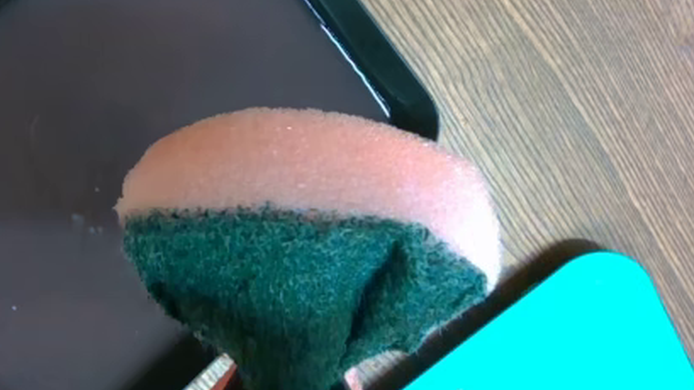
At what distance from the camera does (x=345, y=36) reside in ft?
0.92

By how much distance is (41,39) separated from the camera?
236 mm

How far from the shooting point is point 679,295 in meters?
0.40

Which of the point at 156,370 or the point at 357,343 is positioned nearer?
the point at 357,343

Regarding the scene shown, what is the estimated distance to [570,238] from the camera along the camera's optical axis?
14.20 inches

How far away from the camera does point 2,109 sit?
0.23m

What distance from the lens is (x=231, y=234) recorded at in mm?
67

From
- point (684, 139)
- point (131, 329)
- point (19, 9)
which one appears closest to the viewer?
point (19, 9)

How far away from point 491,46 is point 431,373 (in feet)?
0.64

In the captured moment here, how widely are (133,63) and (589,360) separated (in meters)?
0.33

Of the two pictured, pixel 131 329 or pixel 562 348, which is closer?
pixel 131 329

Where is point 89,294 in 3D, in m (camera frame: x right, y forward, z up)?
(-0.126, 0.258, -0.049)

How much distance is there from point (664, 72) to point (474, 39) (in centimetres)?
13.9

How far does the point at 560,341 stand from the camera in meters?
0.36

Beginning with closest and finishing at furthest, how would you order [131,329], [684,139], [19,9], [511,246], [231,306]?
[231,306]
[19,9]
[131,329]
[511,246]
[684,139]

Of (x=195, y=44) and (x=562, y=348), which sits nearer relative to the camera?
(x=195, y=44)

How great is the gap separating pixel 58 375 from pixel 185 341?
0.06m

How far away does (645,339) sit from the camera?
15.07 inches

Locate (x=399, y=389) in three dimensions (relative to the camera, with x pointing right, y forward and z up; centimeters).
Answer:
(3.0, 33.0, -11.4)

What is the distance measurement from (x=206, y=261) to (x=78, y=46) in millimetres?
218

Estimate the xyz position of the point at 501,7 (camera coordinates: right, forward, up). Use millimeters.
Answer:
(87, 323, 107)

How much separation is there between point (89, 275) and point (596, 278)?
0.983ft

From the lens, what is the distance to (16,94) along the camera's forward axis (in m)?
0.23
